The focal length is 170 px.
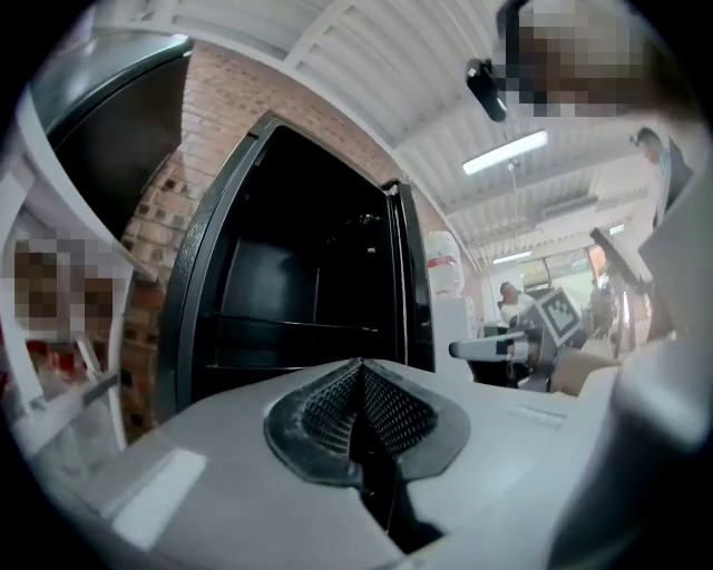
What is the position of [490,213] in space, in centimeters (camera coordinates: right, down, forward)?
(283.7, -143.8, 290.9)

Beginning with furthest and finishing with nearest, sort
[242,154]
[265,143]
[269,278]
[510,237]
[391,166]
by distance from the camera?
[510,237] → [391,166] → [269,278] → [265,143] → [242,154]

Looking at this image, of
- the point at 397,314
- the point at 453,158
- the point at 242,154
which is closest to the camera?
the point at 242,154

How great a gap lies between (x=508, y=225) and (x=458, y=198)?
1.953 metres

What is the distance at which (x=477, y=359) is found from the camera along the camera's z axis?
0.186 meters

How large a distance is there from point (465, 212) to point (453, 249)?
2.817 meters

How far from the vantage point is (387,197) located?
16.60 inches

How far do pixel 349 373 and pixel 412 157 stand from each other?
2.697 m

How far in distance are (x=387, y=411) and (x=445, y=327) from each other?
2.941 feet

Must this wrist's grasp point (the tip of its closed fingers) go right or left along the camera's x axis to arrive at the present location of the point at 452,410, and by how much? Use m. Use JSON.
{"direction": "right", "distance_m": 0.029}

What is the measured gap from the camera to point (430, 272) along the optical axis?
1.012 metres

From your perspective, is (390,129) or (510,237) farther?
(510,237)

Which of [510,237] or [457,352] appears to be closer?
[457,352]

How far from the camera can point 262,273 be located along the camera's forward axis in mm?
454

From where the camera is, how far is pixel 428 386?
0.229ft

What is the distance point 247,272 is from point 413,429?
1.649ft

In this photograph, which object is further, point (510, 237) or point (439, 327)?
point (510, 237)

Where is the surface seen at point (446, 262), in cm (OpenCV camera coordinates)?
(54.6, -11.2, 97.2)

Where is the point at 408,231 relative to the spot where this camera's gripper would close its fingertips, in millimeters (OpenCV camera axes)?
(106, -166, 257)

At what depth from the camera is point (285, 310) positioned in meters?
0.482

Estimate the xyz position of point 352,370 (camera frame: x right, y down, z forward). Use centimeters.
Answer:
(-0.3, 5.5, 9.5)

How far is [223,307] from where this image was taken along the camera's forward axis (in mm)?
356

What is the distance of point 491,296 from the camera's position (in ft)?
14.127

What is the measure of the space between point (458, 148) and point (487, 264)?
13.370 ft

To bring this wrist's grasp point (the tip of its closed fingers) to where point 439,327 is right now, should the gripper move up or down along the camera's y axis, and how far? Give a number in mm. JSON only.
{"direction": "down", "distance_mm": 209}

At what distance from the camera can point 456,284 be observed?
3.074ft

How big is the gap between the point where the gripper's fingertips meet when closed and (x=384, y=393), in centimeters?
3.1
